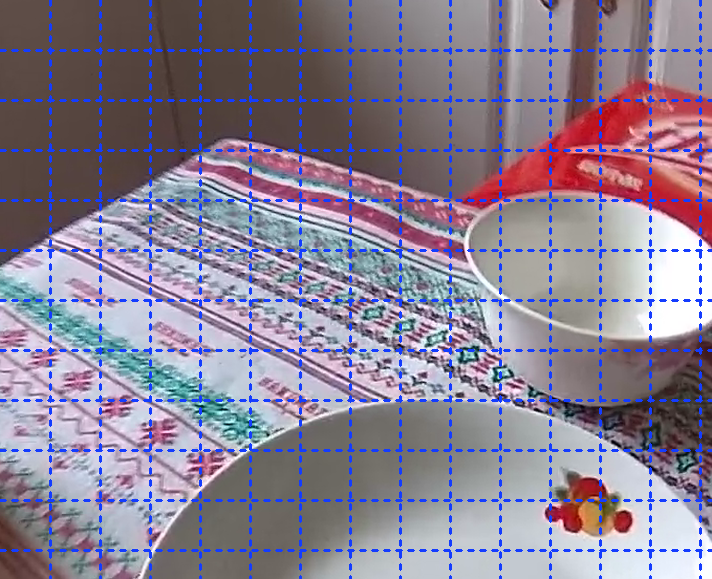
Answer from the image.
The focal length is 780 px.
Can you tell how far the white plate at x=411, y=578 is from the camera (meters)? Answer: 0.248 meters.
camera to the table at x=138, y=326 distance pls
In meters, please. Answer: 0.367 meters.
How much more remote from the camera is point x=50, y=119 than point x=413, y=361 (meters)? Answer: 0.678 meters.
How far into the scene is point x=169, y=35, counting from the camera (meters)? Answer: 1.134 meters.
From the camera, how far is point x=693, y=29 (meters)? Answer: 0.712 meters.
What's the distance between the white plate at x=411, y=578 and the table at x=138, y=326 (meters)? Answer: 0.189 meters.
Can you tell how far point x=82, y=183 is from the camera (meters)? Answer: 1.097 meters.
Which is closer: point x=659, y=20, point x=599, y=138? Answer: Point x=599, y=138.
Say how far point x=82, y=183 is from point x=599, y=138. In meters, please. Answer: 0.791 meters.
